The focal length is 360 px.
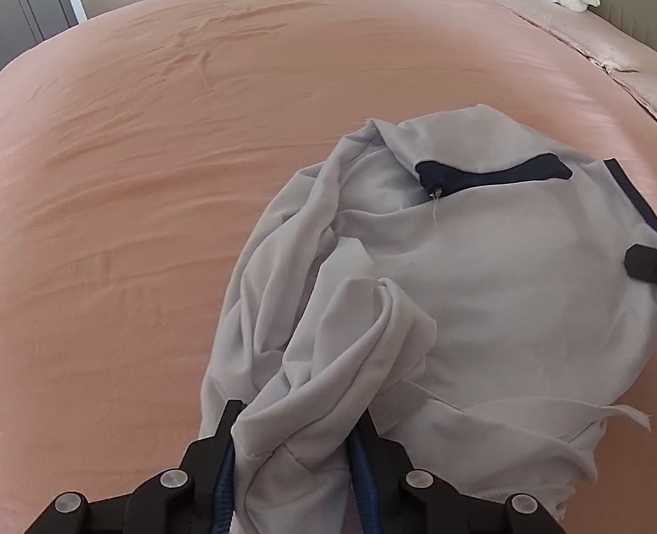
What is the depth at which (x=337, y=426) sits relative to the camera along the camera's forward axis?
0.299ft

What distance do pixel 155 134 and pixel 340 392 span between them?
0.304 metres

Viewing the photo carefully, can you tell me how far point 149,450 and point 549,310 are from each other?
0.673 ft

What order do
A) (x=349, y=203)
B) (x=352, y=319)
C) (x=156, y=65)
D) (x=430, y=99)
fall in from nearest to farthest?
(x=352, y=319), (x=349, y=203), (x=430, y=99), (x=156, y=65)

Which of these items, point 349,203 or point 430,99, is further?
point 430,99

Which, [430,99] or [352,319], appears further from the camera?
[430,99]

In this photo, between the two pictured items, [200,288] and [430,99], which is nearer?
[200,288]

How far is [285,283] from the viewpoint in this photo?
13.9cm

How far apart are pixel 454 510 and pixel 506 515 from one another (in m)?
0.013

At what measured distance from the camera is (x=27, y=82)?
476 millimetres

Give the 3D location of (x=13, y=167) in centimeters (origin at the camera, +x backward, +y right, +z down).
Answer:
(-29.4, -36.3, -13.7)

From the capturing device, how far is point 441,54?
1.337 ft

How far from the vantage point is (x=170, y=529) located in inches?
2.14

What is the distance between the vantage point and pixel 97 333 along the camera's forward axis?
0.581ft

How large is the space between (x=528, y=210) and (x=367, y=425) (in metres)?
0.154

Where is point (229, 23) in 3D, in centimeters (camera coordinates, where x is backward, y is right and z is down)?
(-48.9, -15.0, -41.5)

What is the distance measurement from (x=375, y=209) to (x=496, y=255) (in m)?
0.063

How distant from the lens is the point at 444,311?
0.474ft

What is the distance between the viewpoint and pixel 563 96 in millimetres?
381

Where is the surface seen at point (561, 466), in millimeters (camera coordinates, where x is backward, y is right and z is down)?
(-111, 101, 78)

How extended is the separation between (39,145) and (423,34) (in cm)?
54.3

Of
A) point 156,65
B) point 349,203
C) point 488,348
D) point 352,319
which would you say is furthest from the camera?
point 156,65

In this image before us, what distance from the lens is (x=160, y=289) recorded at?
0.195 meters
